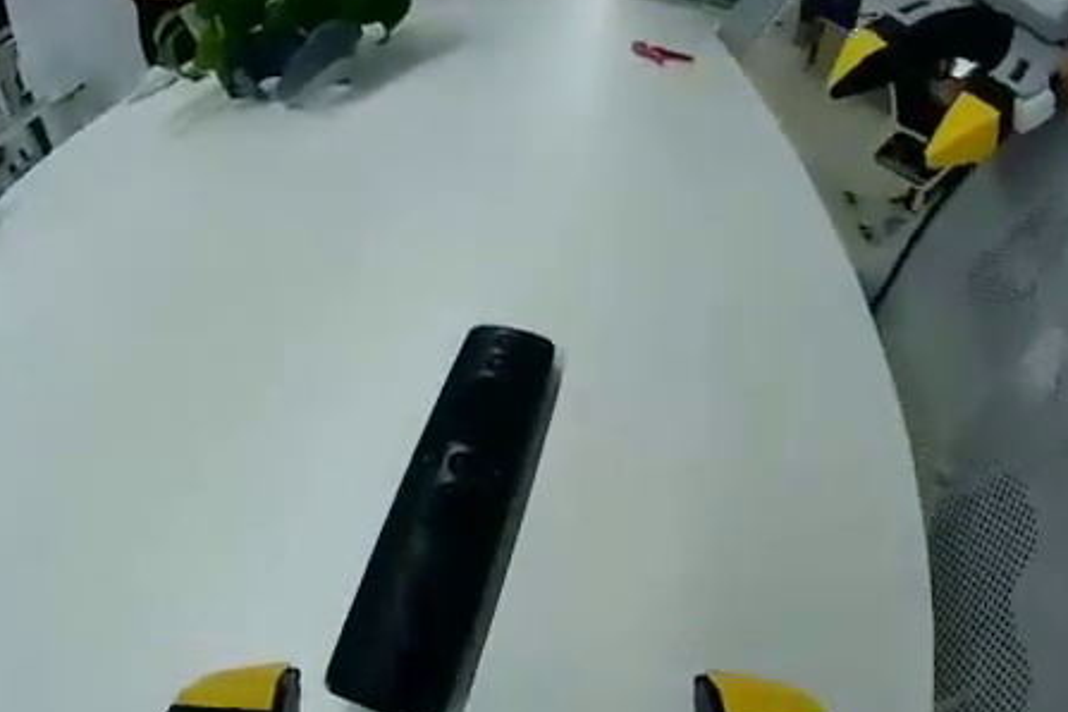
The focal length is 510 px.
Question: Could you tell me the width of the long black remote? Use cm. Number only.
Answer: 3.8

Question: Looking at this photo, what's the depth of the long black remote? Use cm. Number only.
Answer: 13.7

